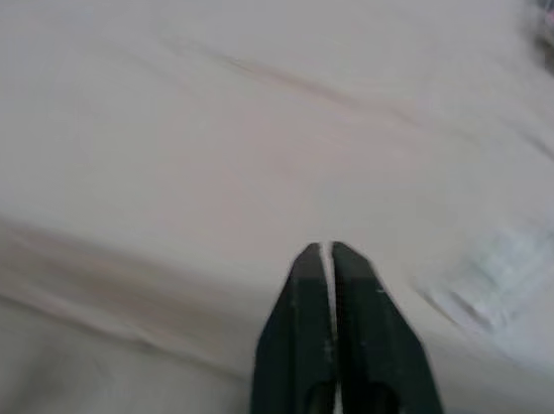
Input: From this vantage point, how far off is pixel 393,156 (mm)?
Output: About 446 millimeters.
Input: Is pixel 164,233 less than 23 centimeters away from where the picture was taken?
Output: Nope.
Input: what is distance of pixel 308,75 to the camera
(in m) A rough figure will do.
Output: About 0.53 meters.
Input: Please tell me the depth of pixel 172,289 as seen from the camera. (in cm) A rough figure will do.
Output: About 41 centimeters.
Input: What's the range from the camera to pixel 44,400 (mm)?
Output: About 811 millimeters.
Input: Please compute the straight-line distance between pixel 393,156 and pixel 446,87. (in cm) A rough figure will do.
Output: About 14 centimeters.
